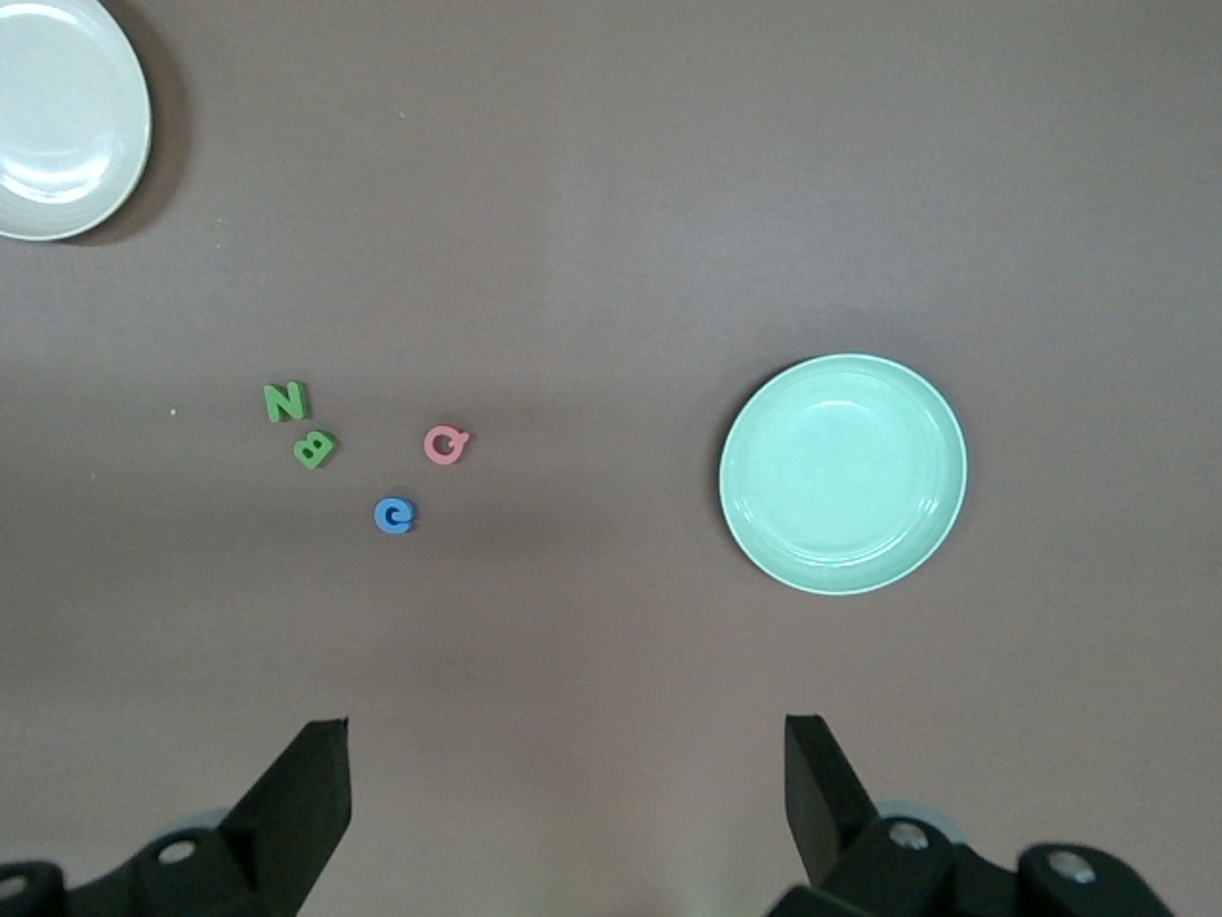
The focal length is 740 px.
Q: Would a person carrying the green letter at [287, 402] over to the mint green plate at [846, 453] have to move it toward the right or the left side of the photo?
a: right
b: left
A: a
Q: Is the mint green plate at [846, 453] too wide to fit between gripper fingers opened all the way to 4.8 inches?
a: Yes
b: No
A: a
